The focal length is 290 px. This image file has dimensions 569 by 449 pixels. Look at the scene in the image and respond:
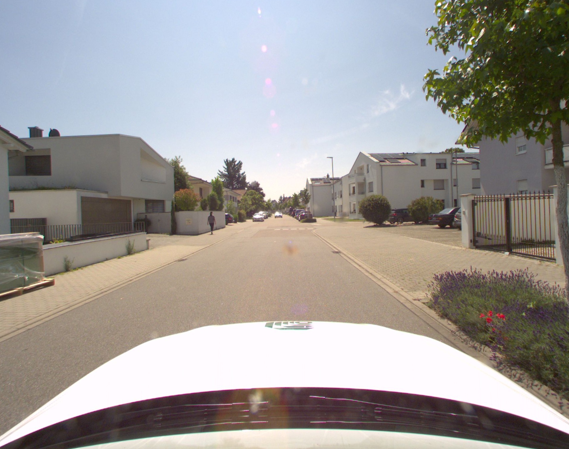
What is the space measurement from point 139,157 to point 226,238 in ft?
32.1

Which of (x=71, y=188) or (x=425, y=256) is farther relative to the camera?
(x=71, y=188)

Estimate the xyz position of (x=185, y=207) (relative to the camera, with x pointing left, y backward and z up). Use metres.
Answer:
(8.71, -25.40, 1.50)

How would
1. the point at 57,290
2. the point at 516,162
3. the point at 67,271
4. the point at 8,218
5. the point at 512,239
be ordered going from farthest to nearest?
1. the point at 516,162
2. the point at 8,218
3. the point at 512,239
4. the point at 67,271
5. the point at 57,290

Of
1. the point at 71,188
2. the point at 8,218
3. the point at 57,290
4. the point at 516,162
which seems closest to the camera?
the point at 57,290

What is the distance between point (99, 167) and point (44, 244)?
1381cm

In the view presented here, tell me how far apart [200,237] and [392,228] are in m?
13.3

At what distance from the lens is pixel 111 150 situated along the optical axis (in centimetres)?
1856

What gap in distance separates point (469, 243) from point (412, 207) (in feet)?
48.1

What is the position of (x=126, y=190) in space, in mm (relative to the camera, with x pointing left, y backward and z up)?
(10683, -19555, 2317)

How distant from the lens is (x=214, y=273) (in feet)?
25.1

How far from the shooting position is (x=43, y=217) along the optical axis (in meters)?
15.9

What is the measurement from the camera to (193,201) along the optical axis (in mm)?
24866

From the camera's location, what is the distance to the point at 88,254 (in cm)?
943

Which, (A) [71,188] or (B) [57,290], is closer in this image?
(B) [57,290]

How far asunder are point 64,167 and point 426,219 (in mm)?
26521

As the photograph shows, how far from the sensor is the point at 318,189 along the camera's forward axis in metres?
68.3

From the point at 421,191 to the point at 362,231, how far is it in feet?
84.3

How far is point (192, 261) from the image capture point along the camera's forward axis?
993 centimetres

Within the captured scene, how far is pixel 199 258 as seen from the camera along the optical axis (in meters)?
10.4

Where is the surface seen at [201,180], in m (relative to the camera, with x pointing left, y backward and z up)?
(10.96, -37.91, 5.70)

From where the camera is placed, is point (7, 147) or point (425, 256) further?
point (7, 147)

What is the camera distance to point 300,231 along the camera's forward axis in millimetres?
22026
